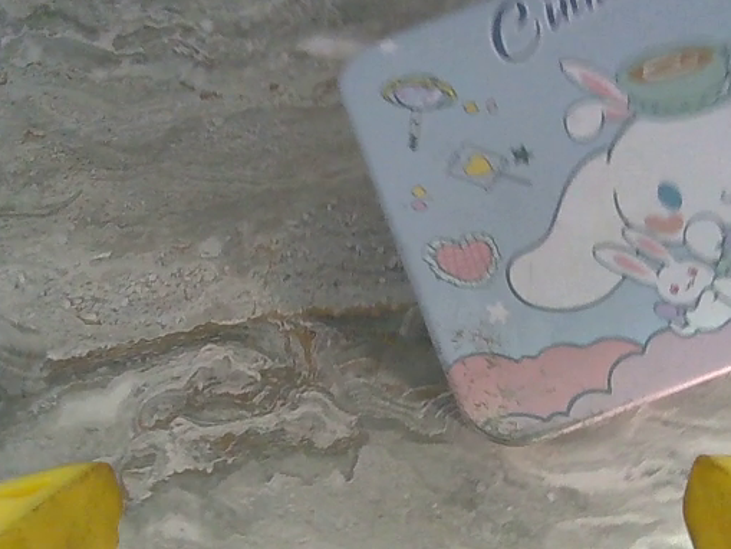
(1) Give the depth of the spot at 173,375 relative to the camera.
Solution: About 238mm.
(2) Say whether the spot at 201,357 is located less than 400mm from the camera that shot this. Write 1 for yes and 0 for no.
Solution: 1
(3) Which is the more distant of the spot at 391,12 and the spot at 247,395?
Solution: The spot at 391,12.
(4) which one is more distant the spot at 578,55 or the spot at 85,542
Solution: The spot at 578,55.
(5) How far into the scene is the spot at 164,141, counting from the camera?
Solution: About 279mm.
